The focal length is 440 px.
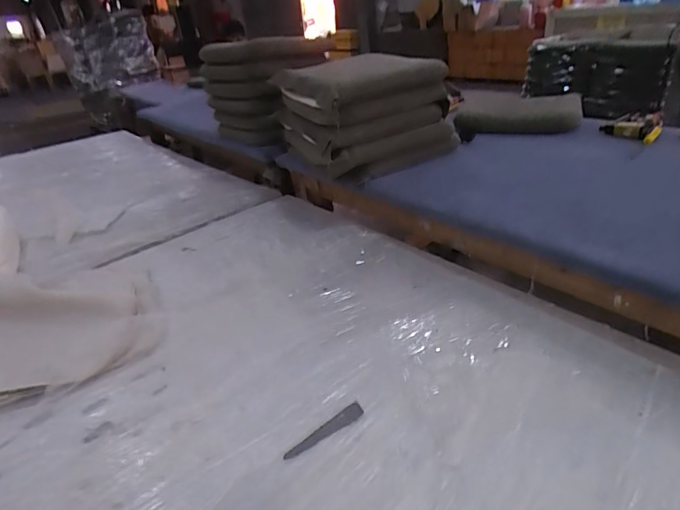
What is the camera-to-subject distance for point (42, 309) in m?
1.108

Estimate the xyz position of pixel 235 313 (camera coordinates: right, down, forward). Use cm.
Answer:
(-24.7, 13.9, 103.4)

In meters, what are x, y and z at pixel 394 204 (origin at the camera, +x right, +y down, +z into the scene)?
(0.159, -0.147, 1.268)

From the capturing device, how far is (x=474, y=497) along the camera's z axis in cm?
61.2

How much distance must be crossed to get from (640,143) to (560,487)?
3.913 ft

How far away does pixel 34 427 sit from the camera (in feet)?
2.652

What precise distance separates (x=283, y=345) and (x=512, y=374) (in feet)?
1.491

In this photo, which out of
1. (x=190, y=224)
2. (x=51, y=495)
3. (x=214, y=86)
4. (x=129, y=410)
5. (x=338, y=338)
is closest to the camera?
(x=51, y=495)

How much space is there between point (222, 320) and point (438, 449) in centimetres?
56.7

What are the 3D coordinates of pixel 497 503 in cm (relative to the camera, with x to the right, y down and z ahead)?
(21.5, 34.1, 60.0)

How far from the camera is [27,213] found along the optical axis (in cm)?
168.0

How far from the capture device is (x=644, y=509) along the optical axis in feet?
1.868

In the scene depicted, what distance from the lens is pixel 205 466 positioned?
703mm

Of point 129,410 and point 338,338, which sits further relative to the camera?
point 338,338

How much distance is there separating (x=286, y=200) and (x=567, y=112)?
1.037m

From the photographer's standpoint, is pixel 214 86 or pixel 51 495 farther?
pixel 214 86

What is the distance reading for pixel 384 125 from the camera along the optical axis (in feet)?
4.176

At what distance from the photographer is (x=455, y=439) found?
0.692 metres

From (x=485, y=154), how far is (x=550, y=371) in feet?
2.429

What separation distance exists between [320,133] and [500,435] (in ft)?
3.041

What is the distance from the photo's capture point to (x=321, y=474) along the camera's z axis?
0.677 metres

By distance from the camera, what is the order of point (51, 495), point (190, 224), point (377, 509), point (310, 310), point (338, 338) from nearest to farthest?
point (377, 509) → point (51, 495) → point (338, 338) → point (310, 310) → point (190, 224)

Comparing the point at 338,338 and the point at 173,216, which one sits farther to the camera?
the point at 173,216
